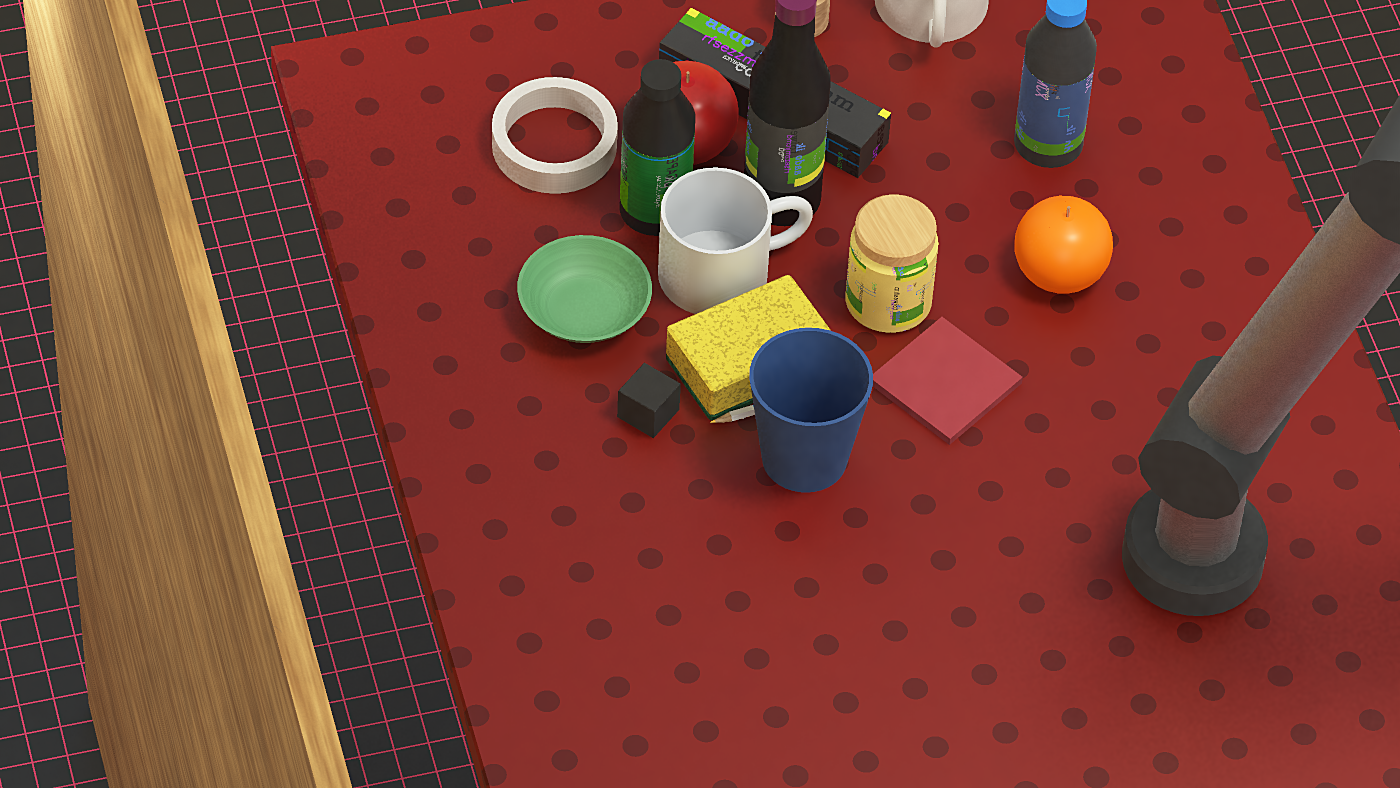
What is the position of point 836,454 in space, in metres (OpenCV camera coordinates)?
(0.099, 0.044, 4.053)

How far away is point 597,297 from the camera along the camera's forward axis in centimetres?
419.0

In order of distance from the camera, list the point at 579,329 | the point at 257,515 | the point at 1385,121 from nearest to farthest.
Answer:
the point at 257,515 < the point at 1385,121 < the point at 579,329

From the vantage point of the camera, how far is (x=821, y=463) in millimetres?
4056

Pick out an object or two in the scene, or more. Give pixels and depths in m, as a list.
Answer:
- cup (808,405): 4.111 m
- bowl (584,288): 4.194 m

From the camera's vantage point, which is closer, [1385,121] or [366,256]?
[1385,121]

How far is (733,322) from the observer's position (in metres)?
4.14

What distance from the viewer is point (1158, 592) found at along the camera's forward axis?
13.201 feet

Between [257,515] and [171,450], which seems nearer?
[257,515]

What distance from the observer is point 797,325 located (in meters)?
4.14

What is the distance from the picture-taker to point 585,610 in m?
4.02

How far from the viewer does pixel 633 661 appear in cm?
399.5

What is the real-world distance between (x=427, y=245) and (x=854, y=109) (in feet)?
1.13

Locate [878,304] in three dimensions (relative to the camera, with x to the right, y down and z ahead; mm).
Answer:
(133, -67, 4152)

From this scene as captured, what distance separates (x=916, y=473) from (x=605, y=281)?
0.29 metres

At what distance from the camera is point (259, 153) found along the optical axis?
17.659 feet

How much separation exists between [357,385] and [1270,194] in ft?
3.98

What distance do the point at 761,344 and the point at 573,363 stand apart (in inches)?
5.66
